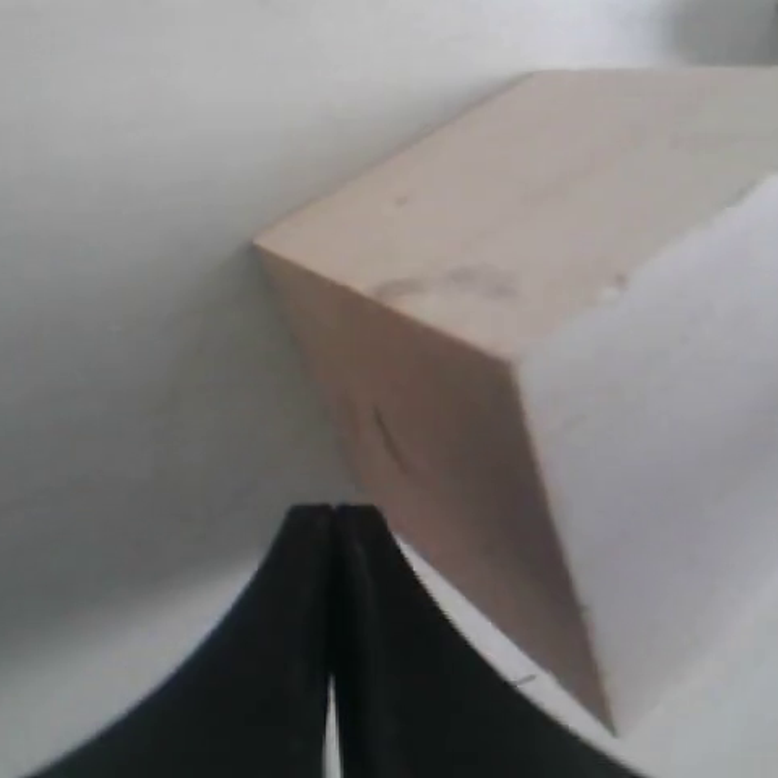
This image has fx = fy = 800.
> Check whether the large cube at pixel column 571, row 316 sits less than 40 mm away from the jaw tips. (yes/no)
No.
